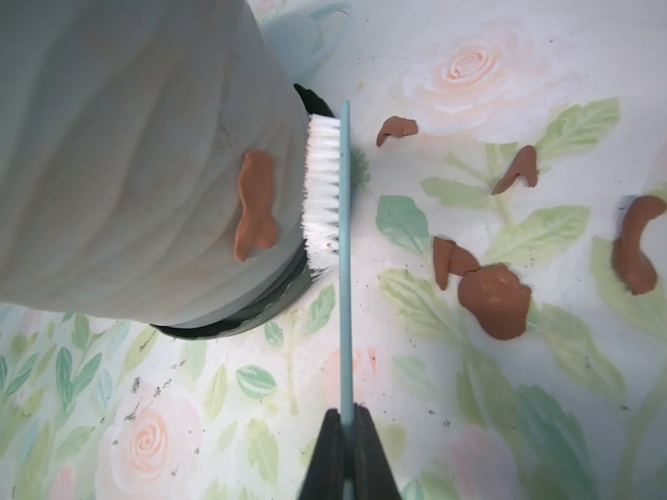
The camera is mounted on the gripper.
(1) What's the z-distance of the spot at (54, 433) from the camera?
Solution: Somewhere near 25.9 cm.
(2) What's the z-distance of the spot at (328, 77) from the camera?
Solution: Somewhere near 27.7 cm.
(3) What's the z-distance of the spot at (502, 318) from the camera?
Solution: Somewhere near 14.9 cm.
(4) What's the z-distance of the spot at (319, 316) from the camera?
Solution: Somewhere near 19.4 cm.
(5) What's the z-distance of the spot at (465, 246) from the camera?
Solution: Somewhere near 17.2 cm.
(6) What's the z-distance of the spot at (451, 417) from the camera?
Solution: Somewhere near 14.5 cm.
